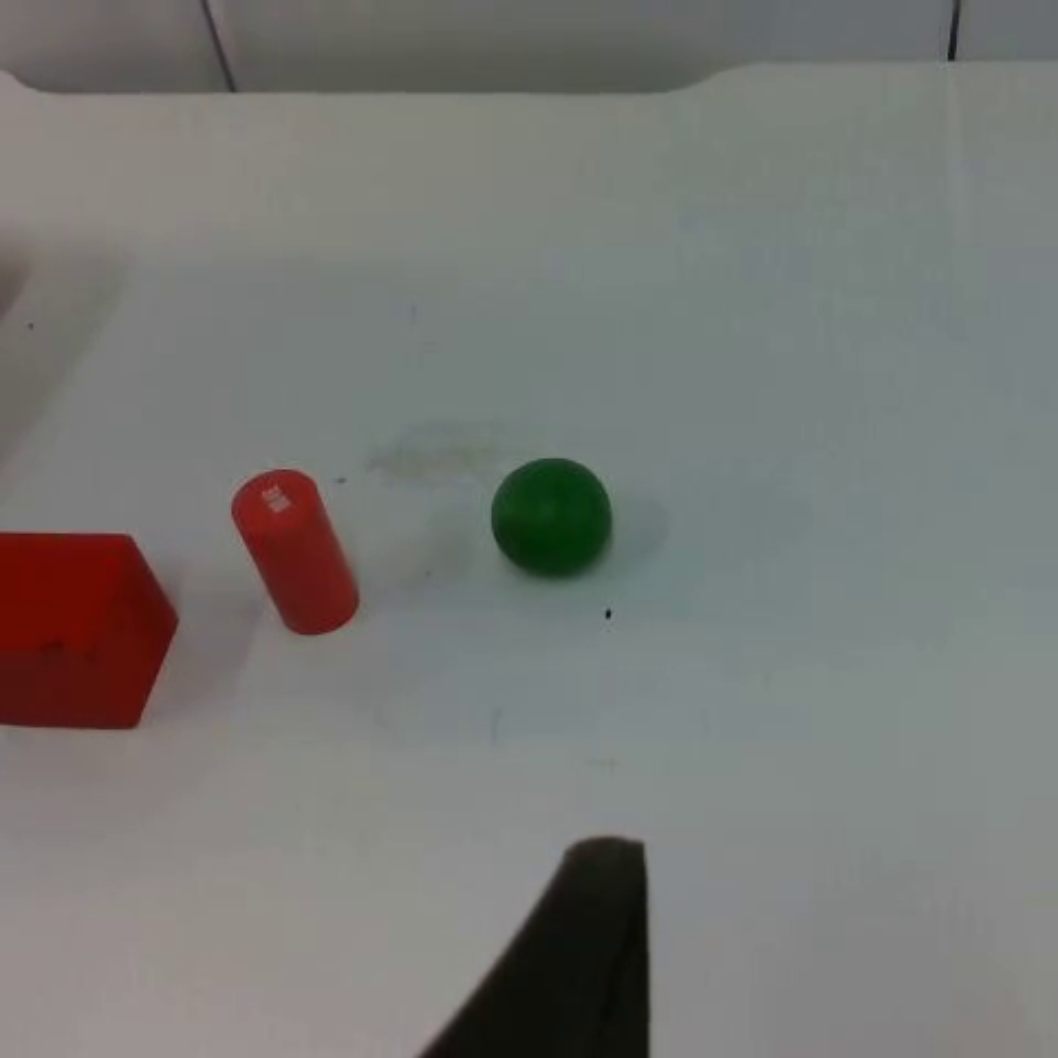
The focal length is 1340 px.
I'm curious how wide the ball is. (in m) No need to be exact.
The ball: about 0.04m.
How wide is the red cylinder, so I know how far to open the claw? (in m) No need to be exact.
Approximately 0.03m.
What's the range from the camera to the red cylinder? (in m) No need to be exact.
I'd estimate 0.45m.
